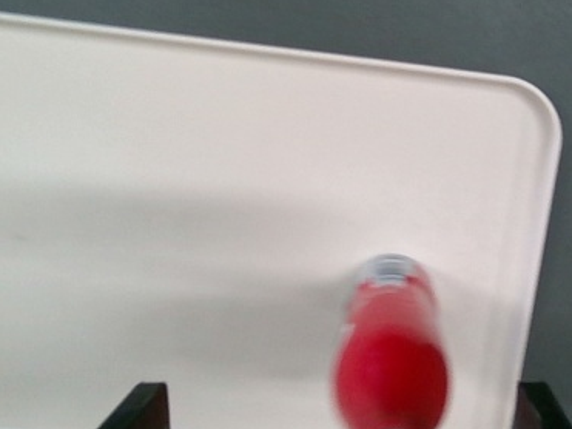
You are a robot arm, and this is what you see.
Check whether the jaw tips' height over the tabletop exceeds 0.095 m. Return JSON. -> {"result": true}
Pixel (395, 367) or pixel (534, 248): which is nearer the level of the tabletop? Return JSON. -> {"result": "pixel (534, 248)"}
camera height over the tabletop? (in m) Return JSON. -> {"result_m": 0.33}
